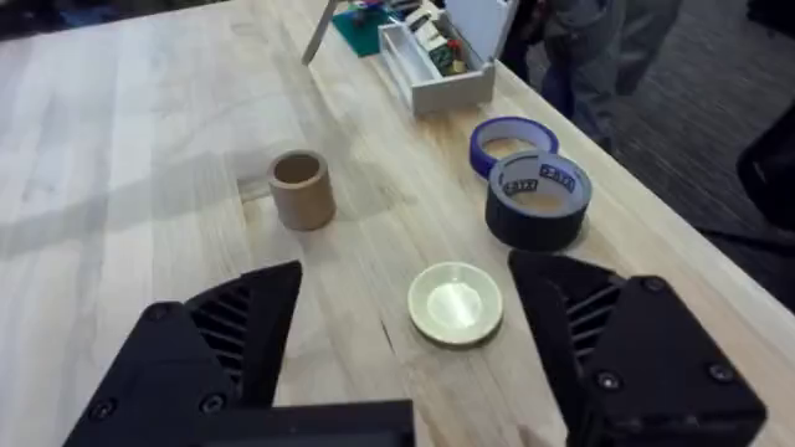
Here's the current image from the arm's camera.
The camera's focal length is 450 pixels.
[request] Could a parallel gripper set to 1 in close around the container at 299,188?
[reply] no
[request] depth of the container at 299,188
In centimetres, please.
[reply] 41.8 cm
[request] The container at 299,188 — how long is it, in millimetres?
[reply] 79 mm
